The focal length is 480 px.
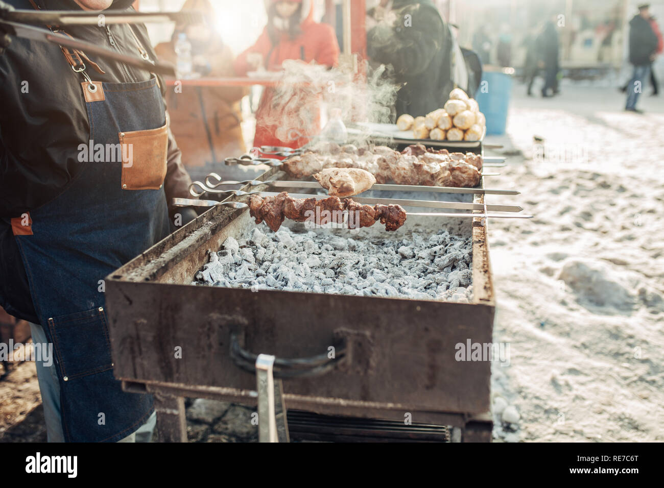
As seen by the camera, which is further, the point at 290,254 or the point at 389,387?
the point at 290,254

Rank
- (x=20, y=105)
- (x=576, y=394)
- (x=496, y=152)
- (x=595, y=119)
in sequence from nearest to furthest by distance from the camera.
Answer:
(x=20, y=105)
(x=576, y=394)
(x=496, y=152)
(x=595, y=119)

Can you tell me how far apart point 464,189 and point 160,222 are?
5.59ft

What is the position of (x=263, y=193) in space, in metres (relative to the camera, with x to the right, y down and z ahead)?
(-0.36, -0.27, 2.56)

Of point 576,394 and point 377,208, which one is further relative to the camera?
point 576,394

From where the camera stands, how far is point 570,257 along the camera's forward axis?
4910 mm

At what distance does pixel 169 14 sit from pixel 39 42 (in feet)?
3.06

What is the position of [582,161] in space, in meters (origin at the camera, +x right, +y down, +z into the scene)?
(4.30, -1.42, 8.33)

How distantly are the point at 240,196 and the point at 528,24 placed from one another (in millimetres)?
26507

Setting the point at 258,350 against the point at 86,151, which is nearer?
the point at 258,350

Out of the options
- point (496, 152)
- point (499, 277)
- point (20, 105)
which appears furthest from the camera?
point (496, 152)

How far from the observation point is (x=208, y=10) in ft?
21.9

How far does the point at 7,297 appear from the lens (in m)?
2.38

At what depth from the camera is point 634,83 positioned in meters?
12.9

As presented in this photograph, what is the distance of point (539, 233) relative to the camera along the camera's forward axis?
5742 mm

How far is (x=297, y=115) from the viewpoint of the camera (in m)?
5.24

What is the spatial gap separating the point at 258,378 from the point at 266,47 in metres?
6.07

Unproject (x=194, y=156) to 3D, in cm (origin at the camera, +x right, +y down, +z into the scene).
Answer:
(-191, -121, 671)

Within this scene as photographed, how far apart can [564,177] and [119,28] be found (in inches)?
270

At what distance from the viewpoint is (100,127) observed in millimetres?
2229

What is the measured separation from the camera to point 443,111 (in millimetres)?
4262

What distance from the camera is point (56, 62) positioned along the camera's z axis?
2.06 meters

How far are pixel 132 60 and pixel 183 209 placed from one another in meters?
1.75
